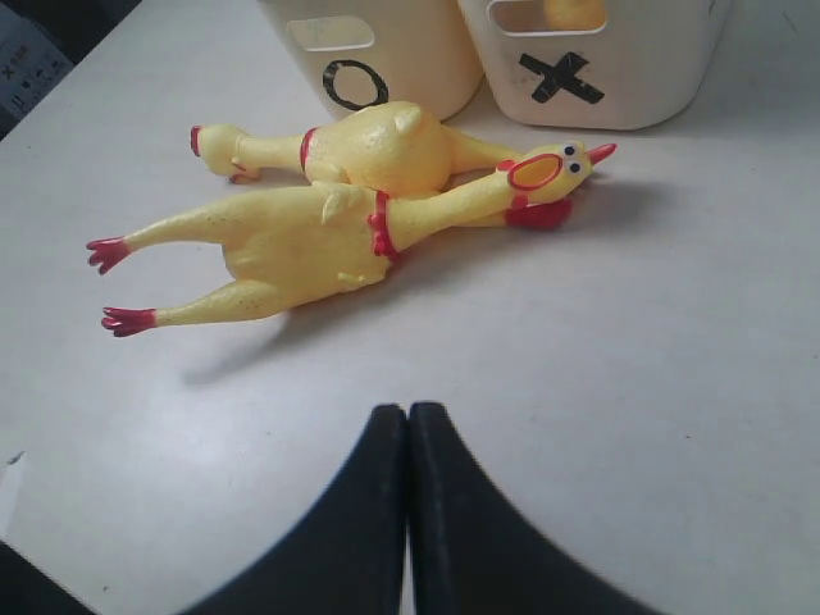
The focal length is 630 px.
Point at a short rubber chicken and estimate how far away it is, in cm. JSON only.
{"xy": [300, 244], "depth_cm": 44.0}
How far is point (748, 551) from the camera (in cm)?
29.4
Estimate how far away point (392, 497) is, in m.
0.085
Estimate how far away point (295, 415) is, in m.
0.430
